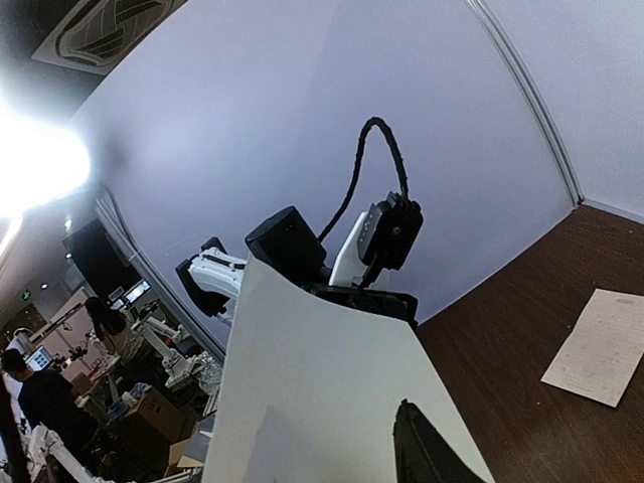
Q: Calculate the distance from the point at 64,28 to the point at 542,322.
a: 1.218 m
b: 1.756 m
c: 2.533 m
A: c
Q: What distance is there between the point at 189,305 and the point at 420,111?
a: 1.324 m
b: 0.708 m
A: b
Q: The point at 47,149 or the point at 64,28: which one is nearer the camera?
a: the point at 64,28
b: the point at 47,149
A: b
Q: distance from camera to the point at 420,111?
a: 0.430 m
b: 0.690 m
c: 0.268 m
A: b
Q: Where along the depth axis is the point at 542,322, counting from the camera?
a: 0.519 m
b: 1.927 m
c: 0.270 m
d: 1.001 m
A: a
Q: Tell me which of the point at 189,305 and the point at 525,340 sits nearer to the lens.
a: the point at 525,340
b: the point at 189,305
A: a
